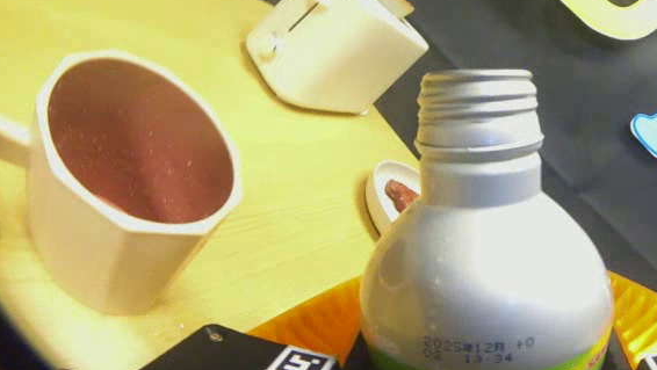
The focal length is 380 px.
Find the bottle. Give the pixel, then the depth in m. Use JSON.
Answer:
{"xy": [486, 289], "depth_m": 0.072}

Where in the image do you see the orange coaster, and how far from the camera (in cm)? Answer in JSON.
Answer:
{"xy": [318, 320], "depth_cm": 11.2}

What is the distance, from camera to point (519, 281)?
70 millimetres

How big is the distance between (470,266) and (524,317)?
0.056 ft

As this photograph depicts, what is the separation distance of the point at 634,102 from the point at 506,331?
0.66 m

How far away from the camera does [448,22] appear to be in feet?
2.08

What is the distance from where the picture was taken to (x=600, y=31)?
492 mm

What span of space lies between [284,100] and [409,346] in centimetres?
43.9

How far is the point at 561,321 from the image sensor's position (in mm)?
67

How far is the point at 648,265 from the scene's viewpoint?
50.2 centimetres

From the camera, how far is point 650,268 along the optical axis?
1.642 ft

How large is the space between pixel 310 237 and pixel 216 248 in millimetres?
97

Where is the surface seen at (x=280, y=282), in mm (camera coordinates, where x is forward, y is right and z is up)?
(274, -41, -81)

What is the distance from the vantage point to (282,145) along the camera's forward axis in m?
0.42

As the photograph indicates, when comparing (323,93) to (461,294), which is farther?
(323,93)

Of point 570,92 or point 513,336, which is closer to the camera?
point 513,336

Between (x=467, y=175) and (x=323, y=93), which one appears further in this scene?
(x=323, y=93)

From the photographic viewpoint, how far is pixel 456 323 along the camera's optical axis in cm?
7.4

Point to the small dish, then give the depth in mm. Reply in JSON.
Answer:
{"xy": [388, 193], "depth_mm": 427}

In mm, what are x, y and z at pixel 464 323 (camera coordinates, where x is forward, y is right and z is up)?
(73, 25, -34)
